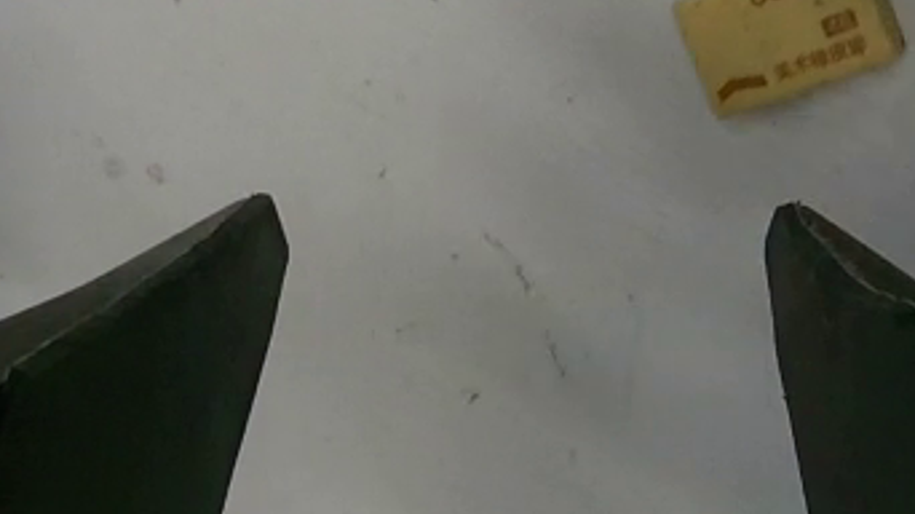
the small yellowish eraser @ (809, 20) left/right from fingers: 4 centimetres to the right.
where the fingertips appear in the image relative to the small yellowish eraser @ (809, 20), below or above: Below.
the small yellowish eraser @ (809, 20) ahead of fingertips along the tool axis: 4 centimetres.
